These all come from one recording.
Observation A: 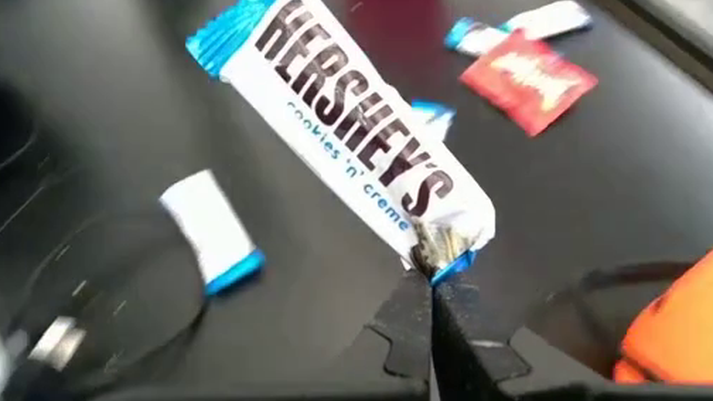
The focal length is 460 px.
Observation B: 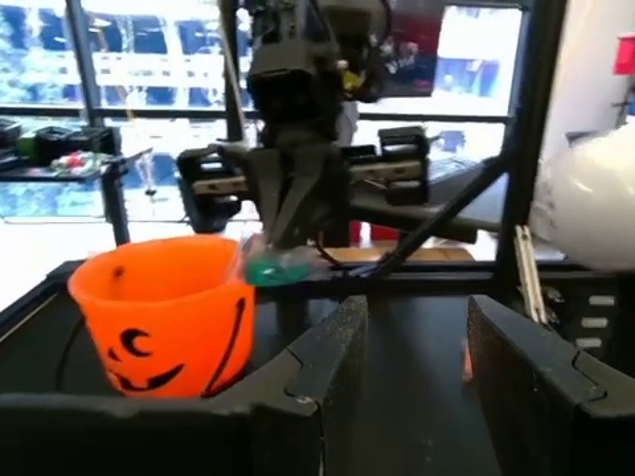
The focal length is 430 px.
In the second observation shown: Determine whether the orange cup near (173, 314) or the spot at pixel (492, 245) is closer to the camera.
the orange cup near (173, 314)
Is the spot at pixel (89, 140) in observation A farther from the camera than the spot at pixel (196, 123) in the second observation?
no
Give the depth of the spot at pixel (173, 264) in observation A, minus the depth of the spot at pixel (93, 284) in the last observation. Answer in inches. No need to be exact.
-7 in
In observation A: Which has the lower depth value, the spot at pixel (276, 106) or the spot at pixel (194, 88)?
the spot at pixel (276, 106)
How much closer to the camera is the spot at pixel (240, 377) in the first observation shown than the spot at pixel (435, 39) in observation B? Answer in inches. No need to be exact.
37 in
